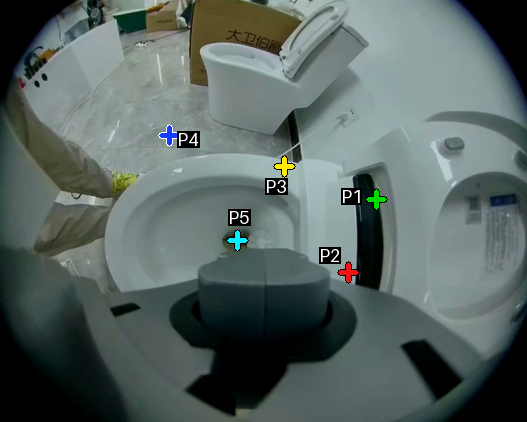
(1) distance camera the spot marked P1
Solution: Relative to the camera, the spot marked P1 sits at a depth of 6.8 in.
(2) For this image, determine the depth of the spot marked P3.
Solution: Seen from the camera, the spot marked P3 lies at a depth of 10.5 in.
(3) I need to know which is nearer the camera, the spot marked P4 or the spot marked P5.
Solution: Depth-wise, of the spot marked P4 and the spot marked P5, the nearer is the spot marked P5.
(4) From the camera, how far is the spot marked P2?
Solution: Measured from the camera, the spot marked P2 is 6.7 in away.
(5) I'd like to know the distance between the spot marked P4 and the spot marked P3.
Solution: The direct distance between the spot marked P4 and the spot marked P3 works out to 27.7 in.
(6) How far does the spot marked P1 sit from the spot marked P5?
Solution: A straight line from the spot marked P5 to the spot marked P1 would be 16.9 in long.
